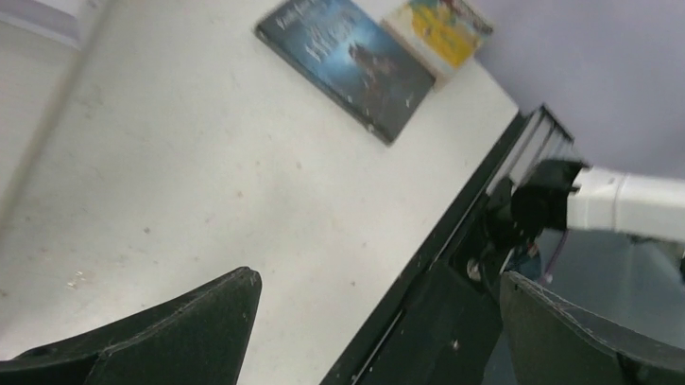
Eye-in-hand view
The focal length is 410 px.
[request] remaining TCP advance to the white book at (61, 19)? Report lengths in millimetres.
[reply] 237
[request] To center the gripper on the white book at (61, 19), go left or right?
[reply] left
